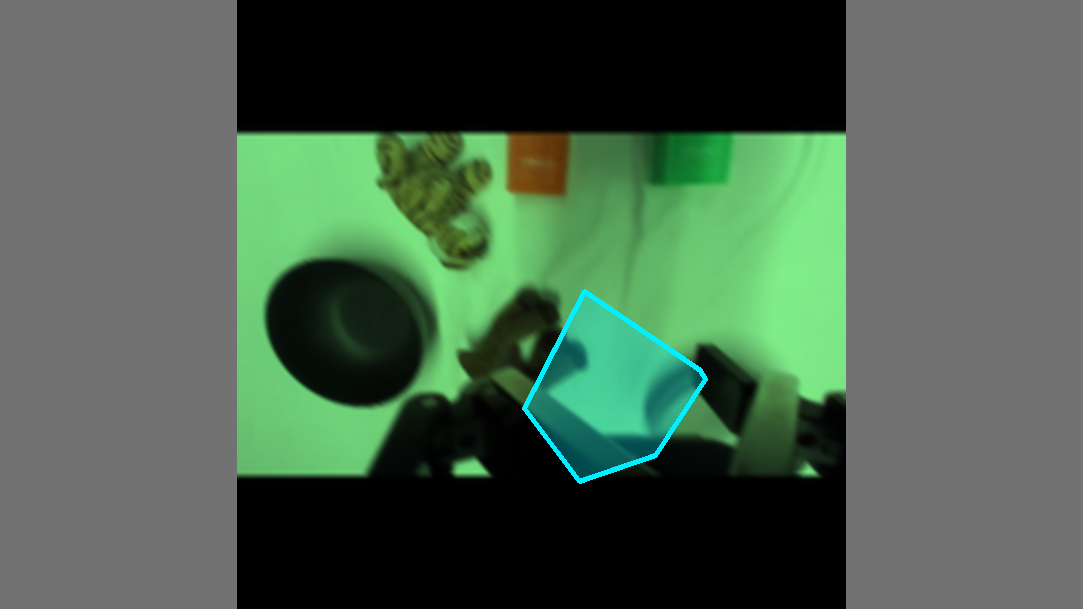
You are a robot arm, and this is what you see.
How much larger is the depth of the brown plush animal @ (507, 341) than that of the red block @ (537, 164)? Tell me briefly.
Roughly 3.1 inches.

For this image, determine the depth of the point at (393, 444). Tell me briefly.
It's roughly 3.3 inches from the lens.

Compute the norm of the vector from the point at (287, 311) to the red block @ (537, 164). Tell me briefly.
Estimated: 13.6 inches.

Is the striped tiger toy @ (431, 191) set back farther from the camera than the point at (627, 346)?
no

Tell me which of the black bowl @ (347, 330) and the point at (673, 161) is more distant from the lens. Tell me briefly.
The black bowl @ (347, 330) is farther.

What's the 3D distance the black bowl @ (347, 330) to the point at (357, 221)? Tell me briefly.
About 5.6 inches apart.

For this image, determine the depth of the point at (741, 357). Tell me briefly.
Roughly 15.3 inches from the viewpoint.

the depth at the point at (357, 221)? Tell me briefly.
The point at (357, 221) sits about 14.8 inches away.

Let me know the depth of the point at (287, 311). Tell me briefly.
Estimated at 15.6 inches.

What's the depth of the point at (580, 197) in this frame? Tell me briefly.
Roughly 13.7 inches.

